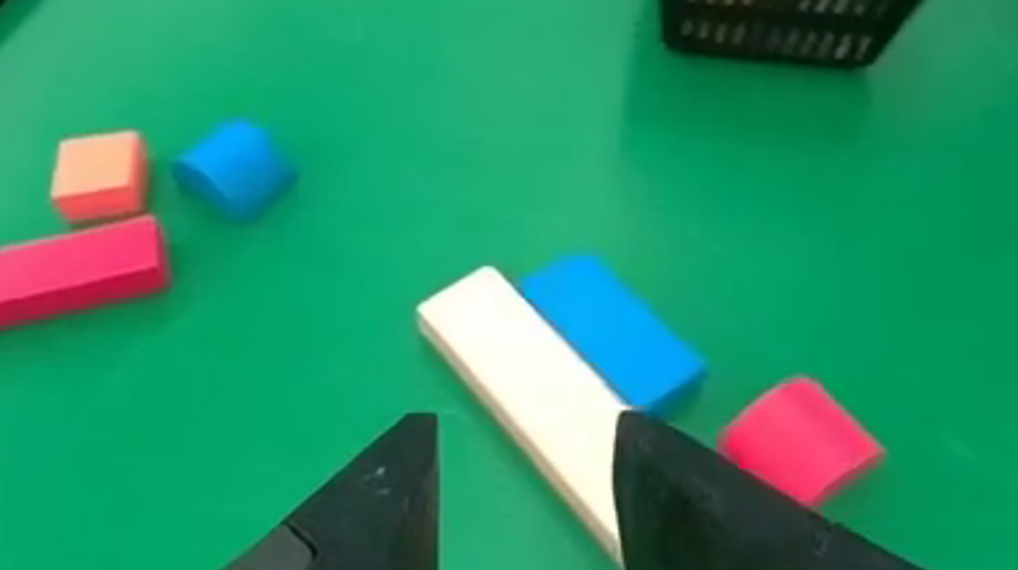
Q1. Can you tell how far the blue block seen at (614,328) is from the camera?
A1. 27.3 cm

Q2. In this picture, how far from the camera is the red bar seen at (54,273)?
A2. 30.1 cm

Q3. Which one's nearer, the red block seen at (800,440) or the salmon cube seen at (99,171)?
A3. The red block

Q4. Can you tell how far the cream bar seen at (520,392) is from the camera?
A4. 26.0 cm

Q5. Along whichever side is longest, how long is the blue block seen at (614,328)?
A5. 6.2 cm

